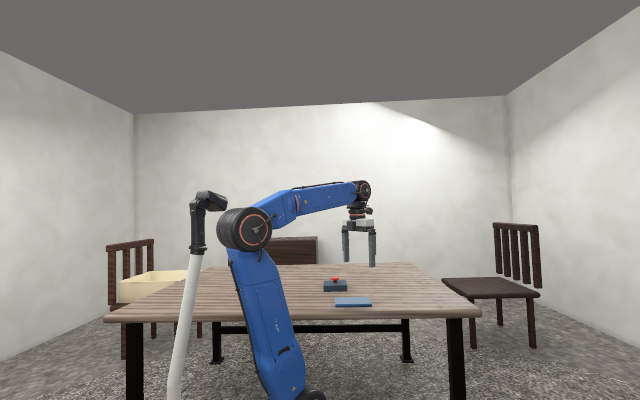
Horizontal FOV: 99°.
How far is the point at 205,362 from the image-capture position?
221.0 cm

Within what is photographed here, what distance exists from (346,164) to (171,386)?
3271 millimetres

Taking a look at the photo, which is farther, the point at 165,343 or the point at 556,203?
the point at 556,203

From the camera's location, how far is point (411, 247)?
3.737 meters

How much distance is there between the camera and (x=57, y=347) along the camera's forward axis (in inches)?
100.67

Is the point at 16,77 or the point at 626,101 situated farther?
the point at 16,77

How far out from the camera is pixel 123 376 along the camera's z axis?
205.3 cm

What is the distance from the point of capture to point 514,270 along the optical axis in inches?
98.25

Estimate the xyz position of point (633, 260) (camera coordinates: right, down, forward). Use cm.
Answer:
(255.2, 49.2, 222.1)

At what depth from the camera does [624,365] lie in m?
1.981

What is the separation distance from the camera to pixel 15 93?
2.505 m

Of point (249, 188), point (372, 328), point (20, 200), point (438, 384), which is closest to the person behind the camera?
point (438, 384)

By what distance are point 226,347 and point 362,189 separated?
220.8 cm

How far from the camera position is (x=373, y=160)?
3809mm

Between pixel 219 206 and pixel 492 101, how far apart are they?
414.9 centimetres

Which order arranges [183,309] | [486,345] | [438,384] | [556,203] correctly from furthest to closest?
[556,203] > [486,345] > [438,384] > [183,309]

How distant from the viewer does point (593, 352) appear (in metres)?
2.166

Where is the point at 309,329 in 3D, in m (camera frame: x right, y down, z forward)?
(-0.084, 1.035, 2.180)

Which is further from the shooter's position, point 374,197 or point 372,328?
point 374,197

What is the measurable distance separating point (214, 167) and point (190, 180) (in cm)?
39.5

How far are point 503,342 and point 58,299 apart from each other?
14.219ft

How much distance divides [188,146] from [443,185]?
143.65 inches

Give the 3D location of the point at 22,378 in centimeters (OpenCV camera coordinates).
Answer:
(-225.9, 135.5, 207.2)
